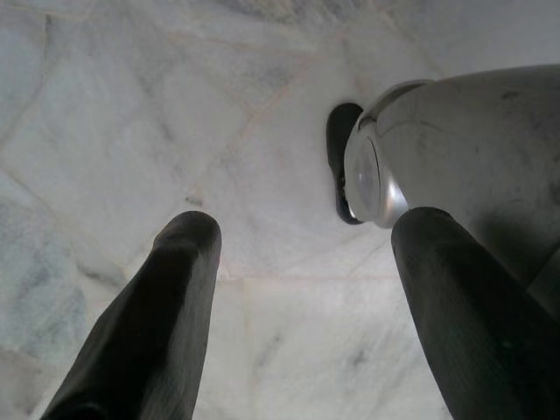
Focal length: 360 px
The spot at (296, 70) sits 55.0 centimetres from the camera.
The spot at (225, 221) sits 61.5 centimetres from the camera.
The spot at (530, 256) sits 9.3 centimetres from the camera.
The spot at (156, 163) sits 60.1 centimetres from the camera.
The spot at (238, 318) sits 65.1 centimetres from the camera.
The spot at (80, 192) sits 62.2 centimetres from the camera.
